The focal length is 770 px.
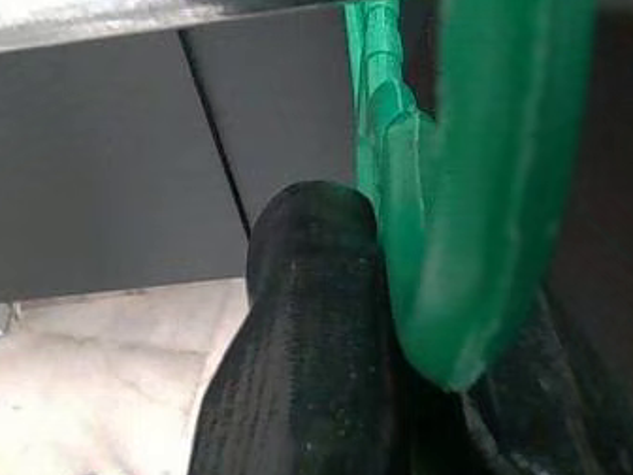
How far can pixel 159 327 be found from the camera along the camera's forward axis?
1.022m

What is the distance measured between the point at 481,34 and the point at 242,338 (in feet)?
0.112

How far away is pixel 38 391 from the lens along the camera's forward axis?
39.22 inches

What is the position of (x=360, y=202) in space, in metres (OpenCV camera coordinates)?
(0.005, -0.004, 0.091)

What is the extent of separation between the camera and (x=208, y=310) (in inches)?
40.41

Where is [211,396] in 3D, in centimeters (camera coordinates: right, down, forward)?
(-0.9, 1.4, 6.8)

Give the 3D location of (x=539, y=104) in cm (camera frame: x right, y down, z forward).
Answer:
(1.7, -1.0, 5.9)

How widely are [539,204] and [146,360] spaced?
0.979 metres

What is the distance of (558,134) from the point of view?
60 millimetres

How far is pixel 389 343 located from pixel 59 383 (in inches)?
39.46

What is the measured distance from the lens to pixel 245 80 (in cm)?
53.8

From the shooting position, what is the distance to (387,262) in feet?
0.236

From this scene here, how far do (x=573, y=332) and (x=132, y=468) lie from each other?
928 millimetres

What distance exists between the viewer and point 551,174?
0.061m

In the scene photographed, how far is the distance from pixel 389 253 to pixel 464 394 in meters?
0.015

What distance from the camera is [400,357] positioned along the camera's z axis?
0.066 metres

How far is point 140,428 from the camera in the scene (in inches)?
37.40
